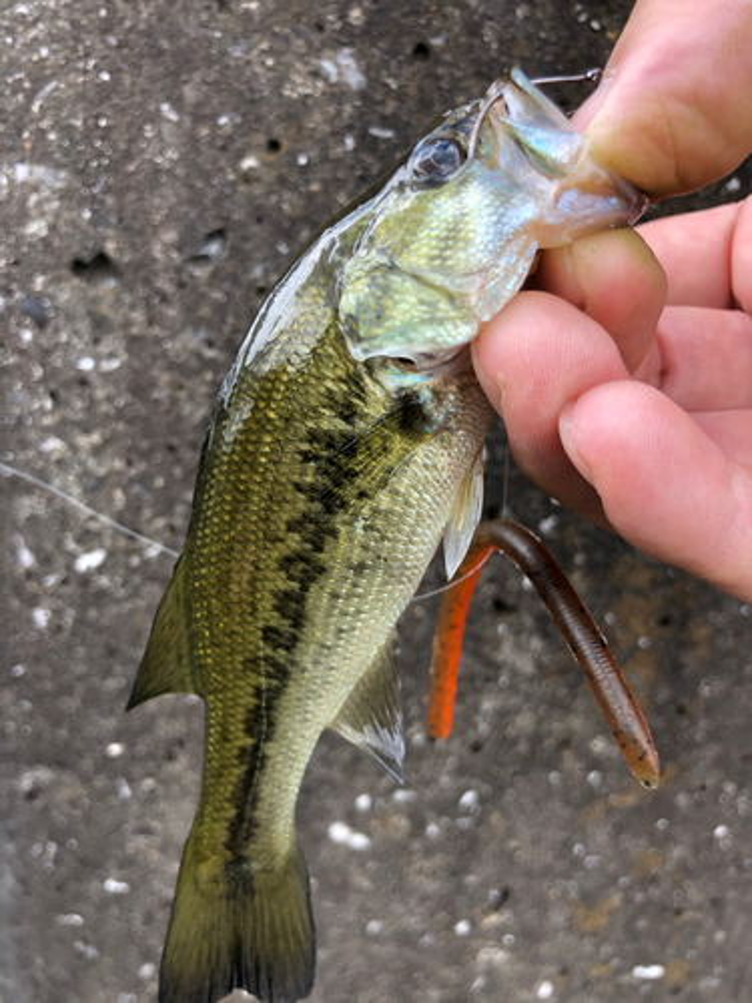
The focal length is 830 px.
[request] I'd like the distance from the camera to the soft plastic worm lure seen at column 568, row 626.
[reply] 124mm
